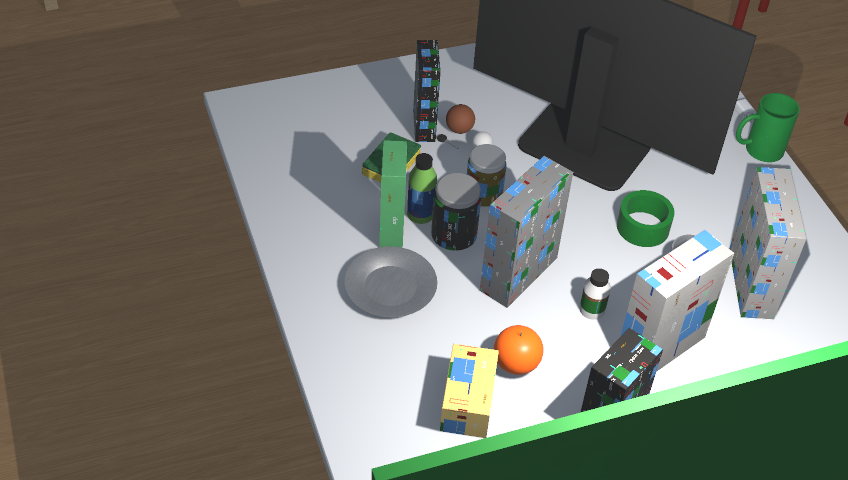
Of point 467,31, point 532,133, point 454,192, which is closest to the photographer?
point 454,192

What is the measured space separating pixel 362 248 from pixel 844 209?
1.671 metres

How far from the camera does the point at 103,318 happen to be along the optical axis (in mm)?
2975

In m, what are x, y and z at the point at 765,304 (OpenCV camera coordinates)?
(0.576, 0.109, 2.111)

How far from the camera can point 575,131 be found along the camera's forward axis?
235.4 cm

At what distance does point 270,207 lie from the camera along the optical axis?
7.424ft

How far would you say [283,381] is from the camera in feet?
9.436

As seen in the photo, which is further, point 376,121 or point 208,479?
point 208,479

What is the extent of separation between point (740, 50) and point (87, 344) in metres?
1.659

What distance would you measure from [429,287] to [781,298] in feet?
1.941

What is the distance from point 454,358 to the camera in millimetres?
1973

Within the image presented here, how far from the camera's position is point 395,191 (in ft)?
6.895

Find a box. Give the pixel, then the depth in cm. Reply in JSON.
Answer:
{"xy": [525, 230], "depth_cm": 200.9}

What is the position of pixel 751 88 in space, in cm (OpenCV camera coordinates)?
(95.6, -44.2, 365.1)

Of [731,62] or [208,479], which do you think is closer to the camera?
[731,62]

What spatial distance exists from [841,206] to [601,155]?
1238 mm

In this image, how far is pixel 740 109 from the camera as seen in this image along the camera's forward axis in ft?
8.127

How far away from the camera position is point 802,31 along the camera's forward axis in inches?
151.33
